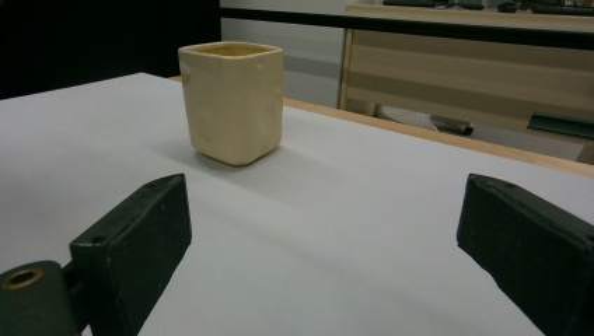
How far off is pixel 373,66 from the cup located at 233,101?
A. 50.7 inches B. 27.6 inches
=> A
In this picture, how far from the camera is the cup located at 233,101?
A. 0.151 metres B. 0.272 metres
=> B
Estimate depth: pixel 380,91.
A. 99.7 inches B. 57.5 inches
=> B
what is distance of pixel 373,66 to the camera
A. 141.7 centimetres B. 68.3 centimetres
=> A
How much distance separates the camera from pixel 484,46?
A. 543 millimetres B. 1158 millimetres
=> B
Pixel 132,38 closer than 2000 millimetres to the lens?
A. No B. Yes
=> B
